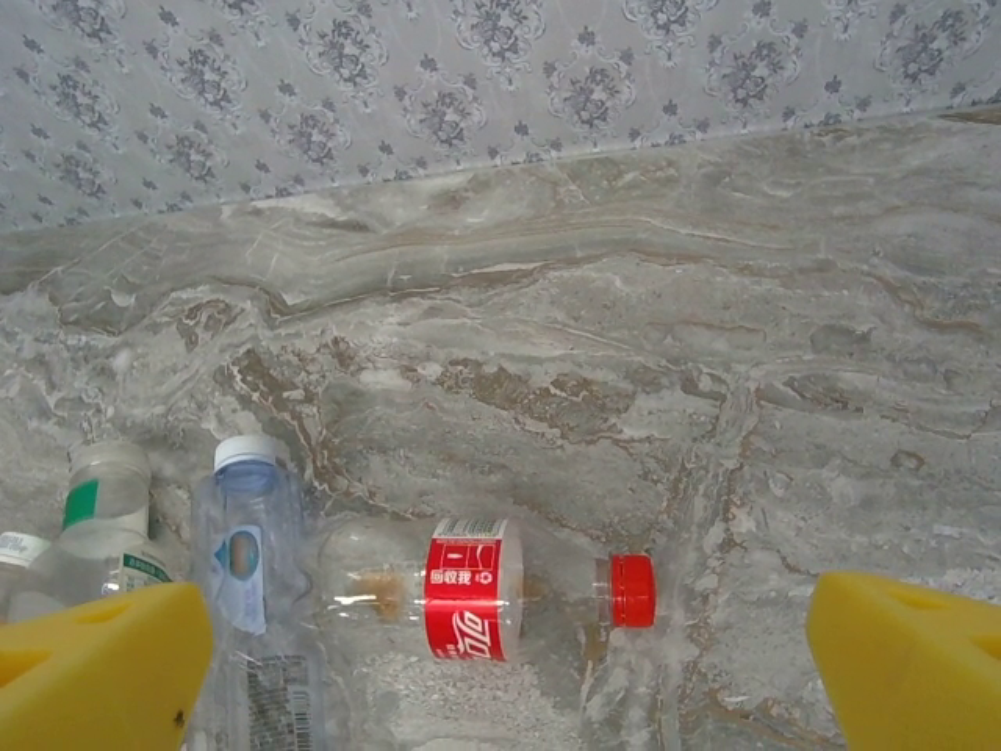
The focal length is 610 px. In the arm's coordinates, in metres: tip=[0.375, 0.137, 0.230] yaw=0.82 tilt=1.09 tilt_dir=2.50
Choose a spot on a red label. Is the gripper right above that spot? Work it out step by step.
Red label: at (463, 564)
Spot straight below the gripper: (614, 745)
Offset right in the image ≈ -0.050 m
Offset up in the image ≈ 0.061 m
Image right, in the arm's axes = (cos(yaw), sin(yaw)) = (cos(0.82), sin(0.82)) = (0.682, 0.731)
Image up, in the arm's axes = (-sin(yaw), cos(yaw)) = (-0.731, 0.682)
Move = offset right × image right + offset up × image up = -0.050 × (0.682, 0.731) + 0.061 × (-0.731, 0.682) = (-0.079, 0.005) m
New position = tip + move = (0.375, 0.137) + (-0.079, 0.005) = (0.296, 0.142) m
Distance to move = √((-0.079)² + 0.005²) = 0.079 m
Lined up (within 0.02 m)? 0.079 ≥ 0.02, so no
